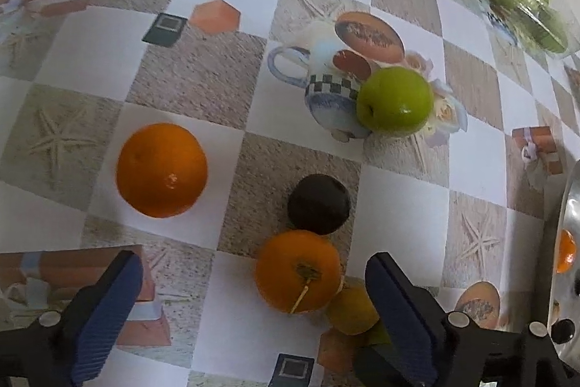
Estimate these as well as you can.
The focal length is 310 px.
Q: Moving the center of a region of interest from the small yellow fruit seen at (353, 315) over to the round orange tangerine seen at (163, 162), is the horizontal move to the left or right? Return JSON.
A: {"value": "left"}
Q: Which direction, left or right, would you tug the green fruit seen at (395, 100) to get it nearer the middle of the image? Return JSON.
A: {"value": "left"}
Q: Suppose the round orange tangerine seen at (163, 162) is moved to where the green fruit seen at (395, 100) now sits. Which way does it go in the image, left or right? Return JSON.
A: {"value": "right"}
